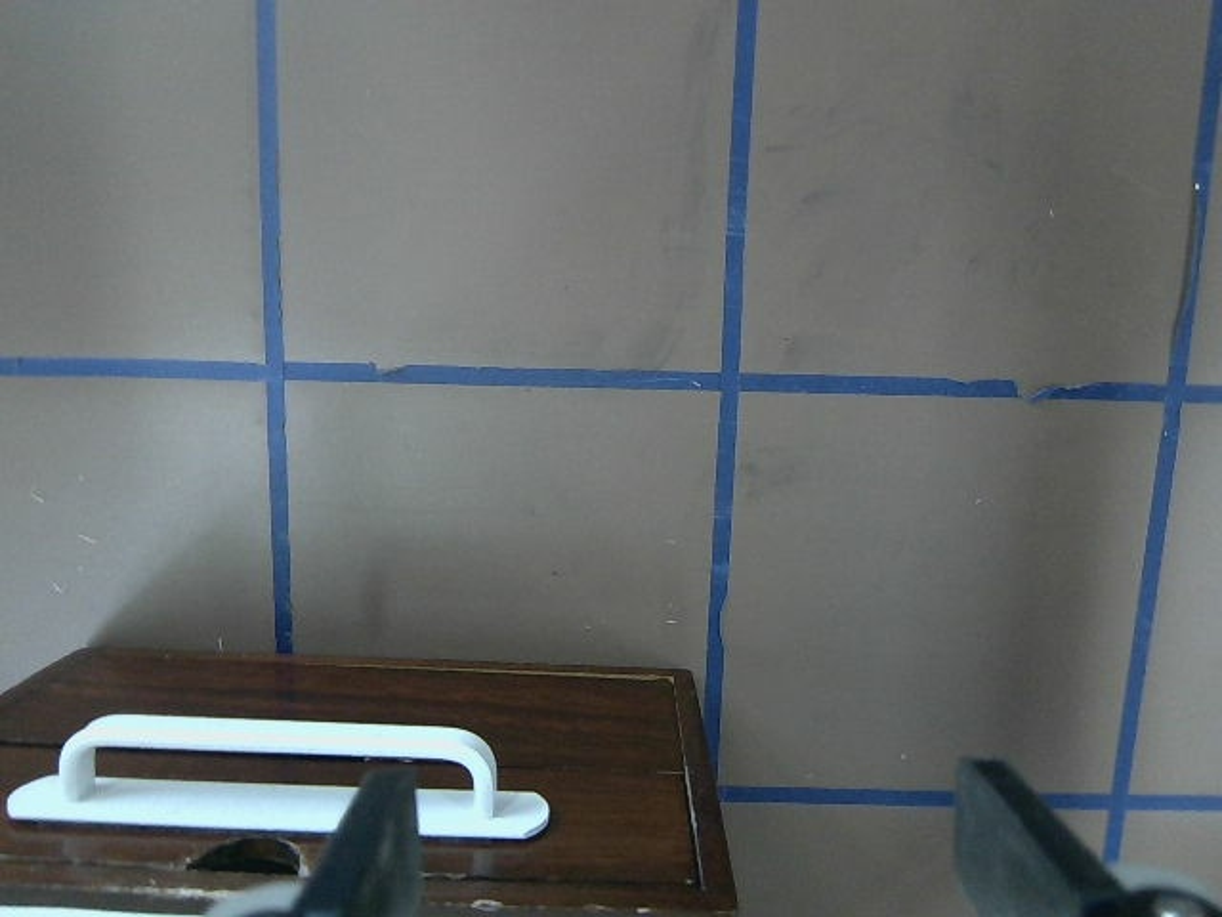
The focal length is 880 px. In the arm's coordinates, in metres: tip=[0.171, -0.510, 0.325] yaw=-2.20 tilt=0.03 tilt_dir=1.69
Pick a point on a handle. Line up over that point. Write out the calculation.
Handle: pixel (121, 730)
Spot straight below the gripper: (652, 495)
Error right in the picture: about -0.208 m
Error up in the picture: about -0.063 m
Picture right, in the arm's axes = (cos(yaw), sin(yaw)) = (cos(-2.20), sin(-2.20)) = (-0.589, -0.808)
Picture up, in the arm's axes = (-sin(yaw), cos(yaw)) = (0.808, -0.589)
Move = error right * picture right + error up * picture up = -0.208 * (-0.589, -0.808) + (-0.063) * (0.808, -0.589) = (0.072, 0.205) m
New position = tip + move = (0.171, -0.510) + (0.072, 0.205) = (0.243, -0.305) m
Length of the move = sqrt(0.072^2 + 0.205^2) = 0.217 m
Already lined up (within 0.02 m)? 0.217 >= 0.02, so no
